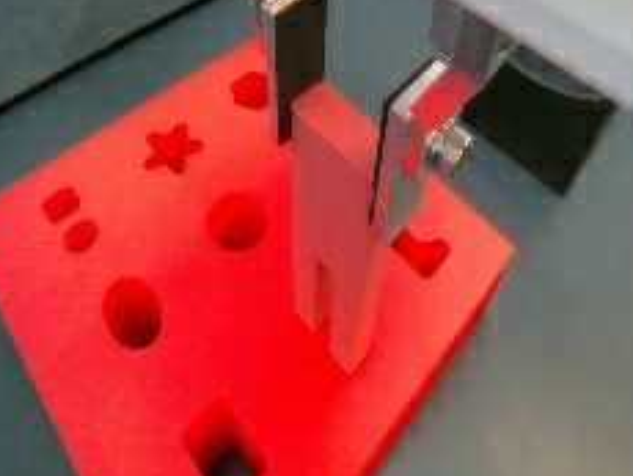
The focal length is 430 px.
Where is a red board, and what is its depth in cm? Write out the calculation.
Location: (138, 279)
Opposite edges: (16, 187), (379, 455)
Size in pixels = sqrt((379 - 16)^2 + (455 - 187)^2) = 451 px
Physical size ≈ 23.4 cm
Depth = focal length * physical size / size in pixels = 430 * 23.4 / 451 = 22.3 cm
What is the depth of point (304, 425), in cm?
19.5
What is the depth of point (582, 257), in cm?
31.6
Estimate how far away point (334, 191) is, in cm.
15.2
